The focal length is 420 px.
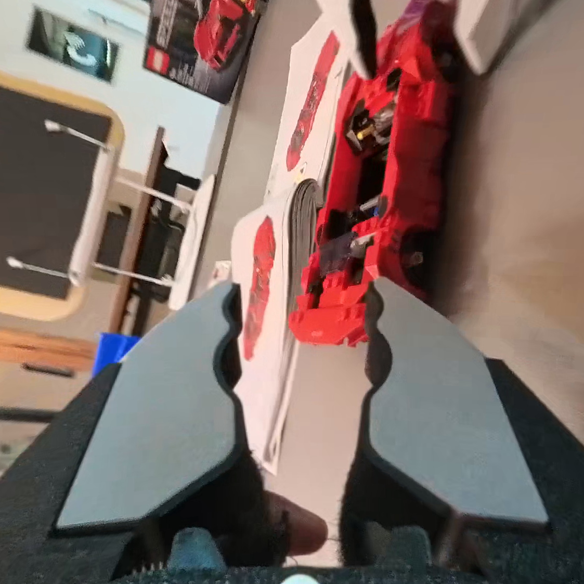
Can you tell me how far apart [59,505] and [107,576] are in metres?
0.015

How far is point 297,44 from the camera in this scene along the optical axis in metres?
0.424

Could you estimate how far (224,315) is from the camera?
0.109 meters

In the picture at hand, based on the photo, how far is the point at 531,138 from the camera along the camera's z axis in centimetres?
14.5

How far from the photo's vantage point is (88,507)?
6.4 cm

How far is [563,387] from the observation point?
0.374 ft

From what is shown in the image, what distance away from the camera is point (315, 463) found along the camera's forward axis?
21.7cm

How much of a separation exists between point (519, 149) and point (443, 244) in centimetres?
4.3

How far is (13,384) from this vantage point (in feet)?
13.329

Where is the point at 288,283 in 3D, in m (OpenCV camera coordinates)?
(-0.002, -0.004, 0.279)

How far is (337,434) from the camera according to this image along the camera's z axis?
0.206 meters

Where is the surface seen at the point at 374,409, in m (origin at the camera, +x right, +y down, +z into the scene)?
(0.016, 0.023, 0.080)

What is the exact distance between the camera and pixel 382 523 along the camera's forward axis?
0.241ft

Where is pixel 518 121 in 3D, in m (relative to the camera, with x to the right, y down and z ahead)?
(0.082, -0.060, 0.152)
